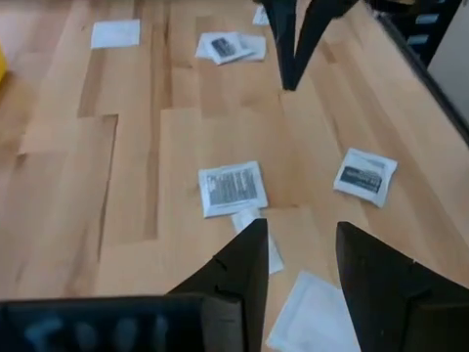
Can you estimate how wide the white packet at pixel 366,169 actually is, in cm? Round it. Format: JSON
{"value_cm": 5}

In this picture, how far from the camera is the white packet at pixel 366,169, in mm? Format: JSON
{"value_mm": 304}

